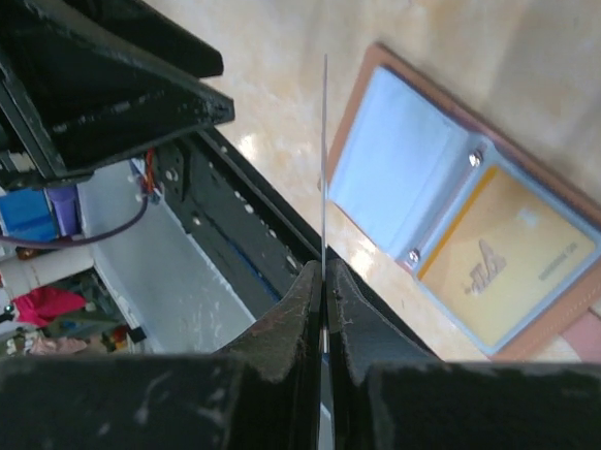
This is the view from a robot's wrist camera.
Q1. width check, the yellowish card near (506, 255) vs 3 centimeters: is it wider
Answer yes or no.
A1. yes

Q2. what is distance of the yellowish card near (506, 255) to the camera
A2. 212 millimeters

